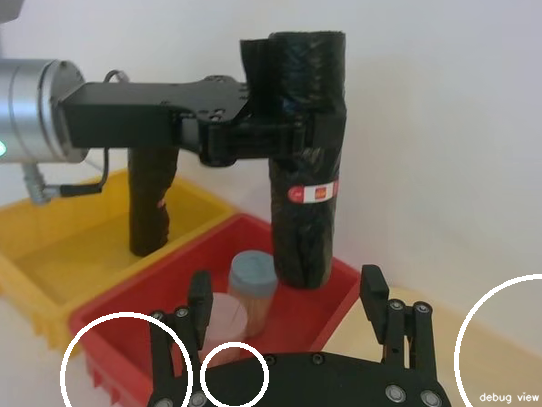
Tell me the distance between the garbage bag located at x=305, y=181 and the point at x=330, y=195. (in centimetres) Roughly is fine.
I'd say 2 cm.
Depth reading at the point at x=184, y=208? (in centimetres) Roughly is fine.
The camera is 51 cm from the point at x=184, y=208.
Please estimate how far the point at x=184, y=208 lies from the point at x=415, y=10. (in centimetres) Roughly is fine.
I get 37 cm.
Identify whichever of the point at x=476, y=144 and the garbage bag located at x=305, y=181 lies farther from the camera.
That's the point at x=476, y=144.
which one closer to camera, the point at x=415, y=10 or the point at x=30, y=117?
I'd say the point at x=30, y=117.
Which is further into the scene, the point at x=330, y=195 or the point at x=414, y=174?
The point at x=414, y=174 lies farther out.
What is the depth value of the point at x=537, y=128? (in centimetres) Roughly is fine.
Close to 29 cm.
